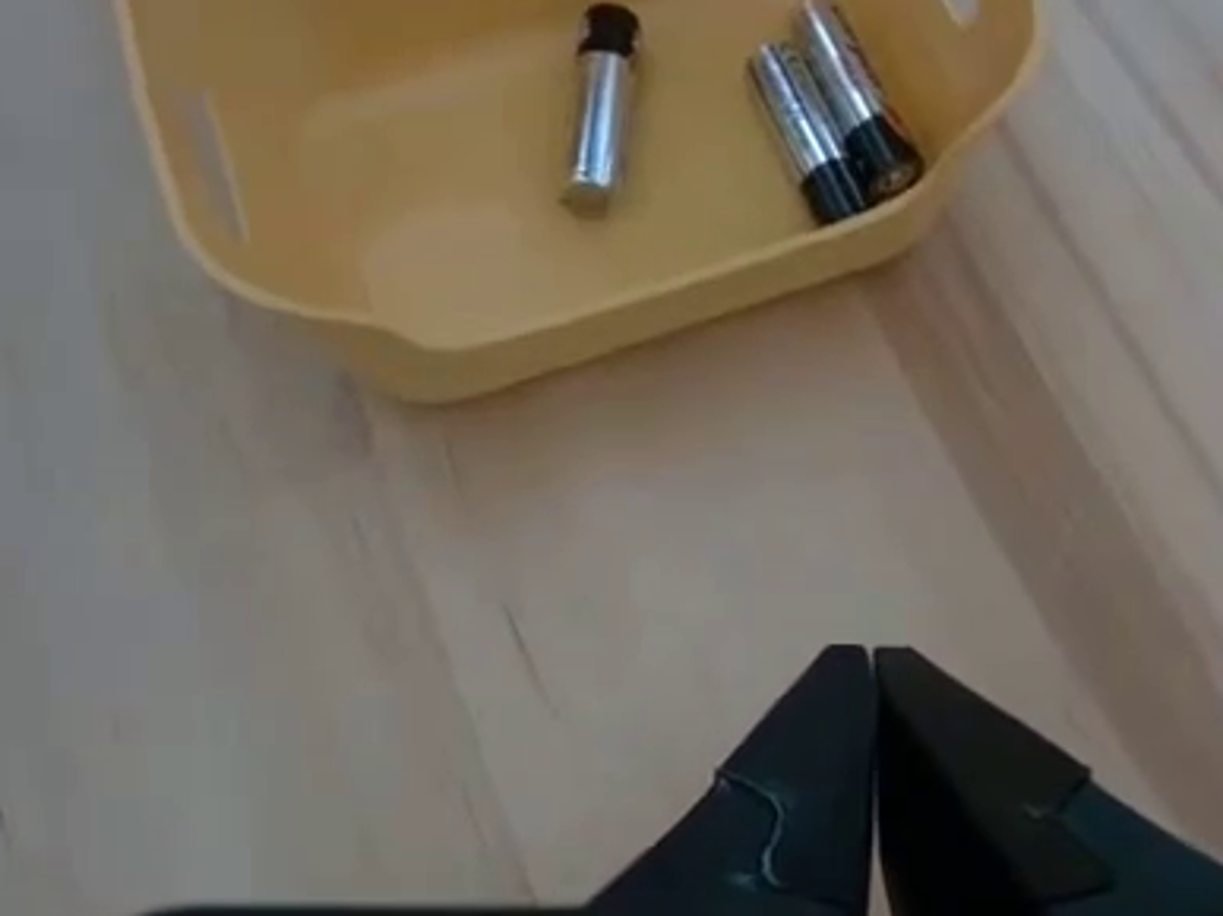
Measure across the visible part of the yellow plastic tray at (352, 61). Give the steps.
Physical size ≈ 13.8 cm
Edge pixels: (156, 168), (959, 168)
Apparent size = 959 - 156 = 803 px
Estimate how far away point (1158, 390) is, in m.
0.226
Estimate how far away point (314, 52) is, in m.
0.224
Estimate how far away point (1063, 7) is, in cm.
25.7
